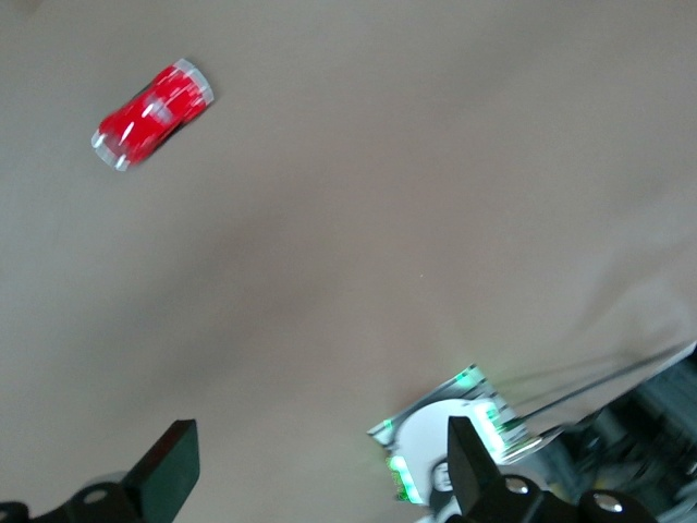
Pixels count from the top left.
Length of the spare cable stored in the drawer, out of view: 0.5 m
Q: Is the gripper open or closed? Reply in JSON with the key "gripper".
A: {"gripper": "open"}
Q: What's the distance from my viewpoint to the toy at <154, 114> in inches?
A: 15.0 inches
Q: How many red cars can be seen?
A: There is one red car.
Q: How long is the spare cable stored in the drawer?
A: The spare cable is 0.5 m long.
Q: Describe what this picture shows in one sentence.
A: A small red toy car sits on a plain greyish-beige surface, with black gripper fingers along the bottom edge and a device with glowing green lights at the lower right.
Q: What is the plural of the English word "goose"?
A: The plural of "goose" is "geese".
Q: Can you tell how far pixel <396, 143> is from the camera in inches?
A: 18.1 inches
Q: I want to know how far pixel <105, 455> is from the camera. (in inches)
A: 22.8 inches
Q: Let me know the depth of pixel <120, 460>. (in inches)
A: 23.1 inches
